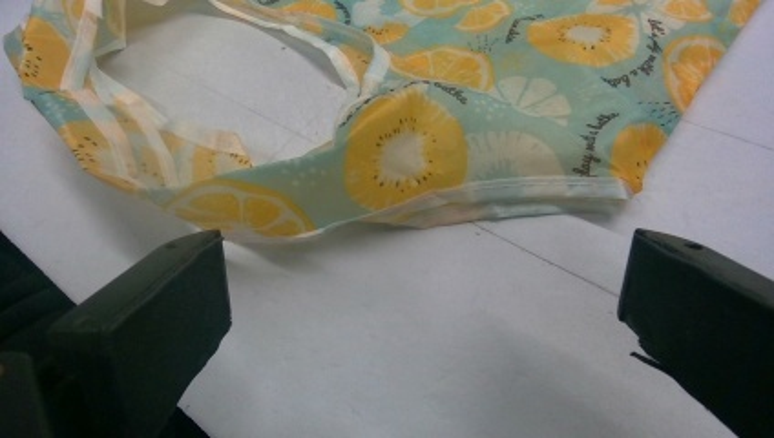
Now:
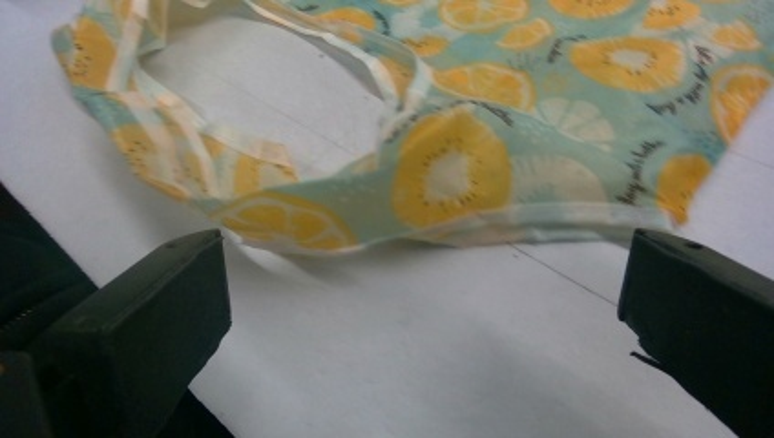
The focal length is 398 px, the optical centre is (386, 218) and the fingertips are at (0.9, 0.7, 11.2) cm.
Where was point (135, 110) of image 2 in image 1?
[86, 107]
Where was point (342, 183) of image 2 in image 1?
[292, 166]
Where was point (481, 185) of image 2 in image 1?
[436, 163]
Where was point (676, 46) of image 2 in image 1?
[629, 20]
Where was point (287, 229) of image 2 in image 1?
[242, 216]
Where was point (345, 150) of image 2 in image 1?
[308, 139]
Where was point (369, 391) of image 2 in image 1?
[335, 374]
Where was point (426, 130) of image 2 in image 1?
[377, 111]
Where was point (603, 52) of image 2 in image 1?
[560, 29]
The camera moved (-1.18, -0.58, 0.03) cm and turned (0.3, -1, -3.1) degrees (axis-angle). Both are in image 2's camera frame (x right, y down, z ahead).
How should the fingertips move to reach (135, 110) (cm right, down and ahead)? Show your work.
In image 1: (86, 107)
Lens distortion: small
Corrected for the turn = (86, 107) rotated by (-0.3, 1, 3.1) degrees = (103, 95)
Disparity in x = 103 − 135 = -32 px
Pixels from centre = 103 − 386 = -283 px
Depth = (focal length × move right − pixels from centre × move ahead) ÷ disparity = (398 × (-1.18) − (-283) × 0.03) ÷ (-32) = (-469.64 − (-8.49)) ÷ (-32) = -461.15 ÷ (-32) = 14.4 cm
Right of the camera = (x − centre x) × depth ÷ focal length = (135 − 386) × 14.4 ÷ 398 = -9.1 cm
Down from the camera = (y − centre y) × depth ÷ focal length = (110 − 218) × 14.4 ÷ 398 = -3.9 cm
Offset = (right, down, depth) − fingertips = (-9.1, -3.9, 14.4) − (0.9, 0.7, 11.2) = (-10.0, -4.6, 3.2) cm
Between the fingers? no
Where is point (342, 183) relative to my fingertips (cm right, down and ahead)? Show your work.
In image 1: (292, 166)
Lens distortion: small
Corrected for the turn = (292, 166) rotated by (-0.3, 1, 3.1) degrees = (302, 164)
Disparity in x = 302 − 342 = -40 px
Pixels from centre = 302 − 386 = -84 px
Depth = (focal length × move right − pixels from centre × move ahead) ÷ disparity = (398 × (-1.18) − (-84) × 0.03) ÷ (-40) = (-469.64 − (-2.52)) ÷ (-40) = -467.12 ÷ (-40) = 11.7 cm
Right of the camera = (x − centre x) × depth ÷ focal length = (342 − 386) × 11.7 ÷ 398 = -1.3 cm
Down from the camera = (y − centre y) × depth ÷ focal length = (183 − 218) × 11.7 ÷ 398 = -1.0 cm
Offset = (right, down, depth) − fingertips = (-1.3, -1.0, 11.7) − (0.9, 0.7, 11.2) = (-2.2, -1.7, 0.5) cm
Between the fingers? maybe
